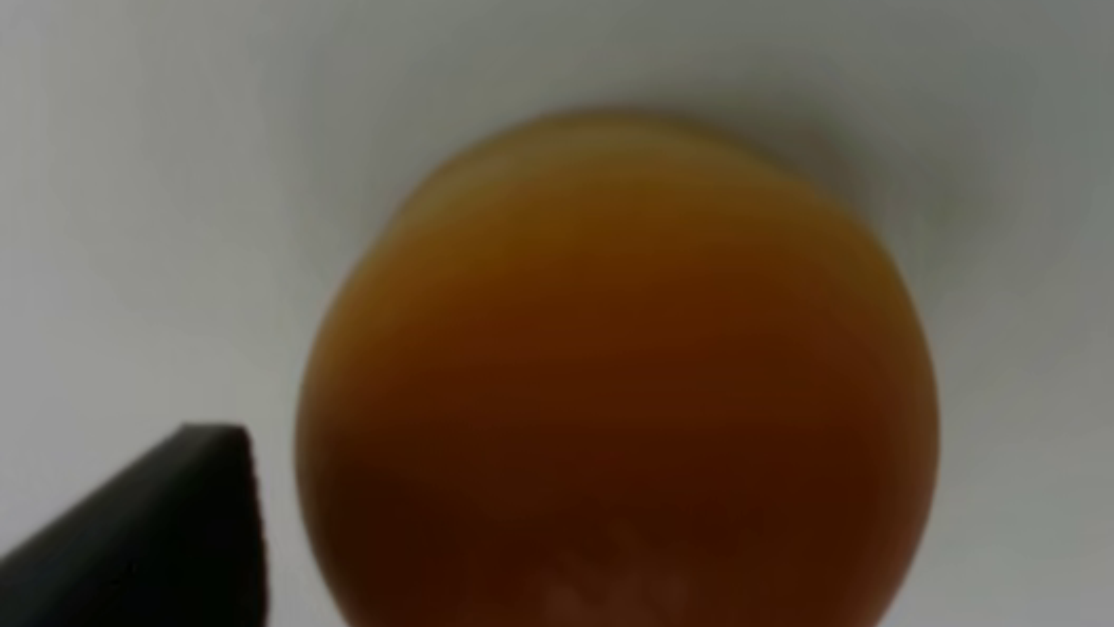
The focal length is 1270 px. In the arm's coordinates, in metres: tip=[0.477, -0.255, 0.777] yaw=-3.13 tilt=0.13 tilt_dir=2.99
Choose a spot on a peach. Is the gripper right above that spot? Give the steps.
Peach: at (617, 381)
Going straight down, the gripper lands at: (723, 477)
Error right in the image ≈ -0.010 m
Error up in the image ≈ 0.008 m
Image right, in the arm's axes = (cos(yaw), sin(yaw)) = (cos(-3.13), sin(-3.13)) = (-1.000, -0.012)
Image up, in the arm's axes = (-sin(yaw), cos(yaw)) = (0.012, -1.000)
Move = error right * image right + error up * image up = -0.010 * (-1.000, -0.012) + 0.008 * (0.012, -1.000) = (0.010, -0.008) m
Goal = tip + move = (0.477, -0.255) + (0.010, -0.008) = (0.487, -0.263) m
Length of the move = sqrt(0.010^2 + (-0.008)^2) = 0.013 m
Lined up (within 0.02 m)? 0.013 < 0.02, so yes
